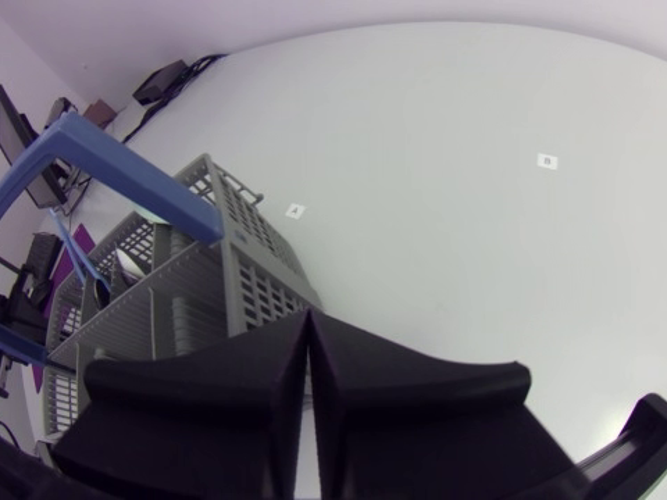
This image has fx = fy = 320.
need distance the surface at (x=474, y=102) to the surface at (x=199, y=471)
Tell me briefly.
Roughly 13.3 inches.
Which is closer: the surface at (x=267, y=215), the surface at (x=378, y=196)? Tell me briefly.
The surface at (x=378, y=196).
Length of the straight line joining the surface at (x=378, y=196) and the surface at (x=407, y=28)? Tell me briefly.
Best guess: 13.0 inches.
Where along the depth axis is the surface at (x=467, y=322), counting from the camera? Answer in a sentence.
It's about 7.5 inches away.
closer to camera: the surface at (x=199, y=471) or the surface at (x=425, y=86)? Answer in a sentence.
The surface at (x=199, y=471) sits closer.
